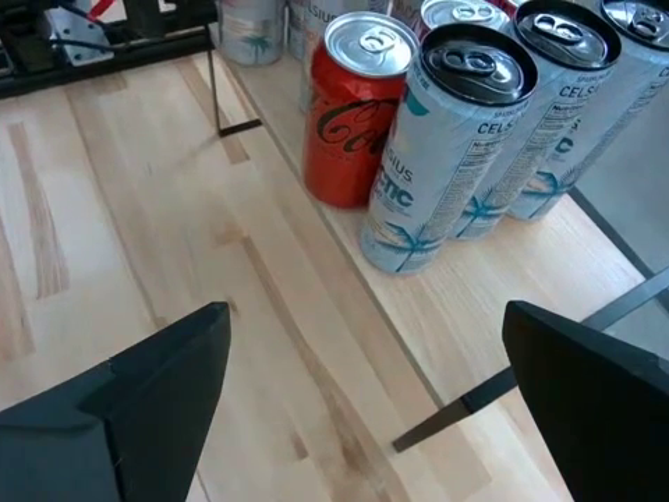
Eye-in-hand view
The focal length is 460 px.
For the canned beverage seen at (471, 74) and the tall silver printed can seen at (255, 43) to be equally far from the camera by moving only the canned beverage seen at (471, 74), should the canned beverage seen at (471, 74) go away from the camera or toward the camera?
away from the camera
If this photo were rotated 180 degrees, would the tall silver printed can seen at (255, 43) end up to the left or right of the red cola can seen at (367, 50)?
right
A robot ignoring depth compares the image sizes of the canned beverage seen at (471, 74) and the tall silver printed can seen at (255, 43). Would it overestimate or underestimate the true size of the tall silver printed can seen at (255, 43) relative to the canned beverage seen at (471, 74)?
underestimate
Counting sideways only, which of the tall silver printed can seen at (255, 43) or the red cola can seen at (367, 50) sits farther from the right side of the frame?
the tall silver printed can
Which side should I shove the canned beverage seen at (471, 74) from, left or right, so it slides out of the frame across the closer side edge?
left
